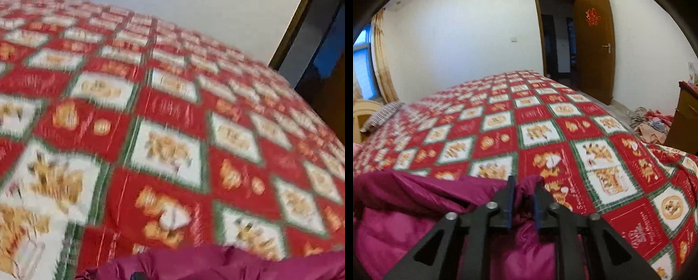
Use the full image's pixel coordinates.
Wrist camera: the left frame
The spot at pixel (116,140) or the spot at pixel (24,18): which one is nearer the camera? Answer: The spot at pixel (116,140)
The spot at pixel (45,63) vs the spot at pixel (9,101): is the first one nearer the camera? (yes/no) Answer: No
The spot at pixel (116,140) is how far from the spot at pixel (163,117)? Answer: 9cm
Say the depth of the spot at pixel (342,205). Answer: 40cm
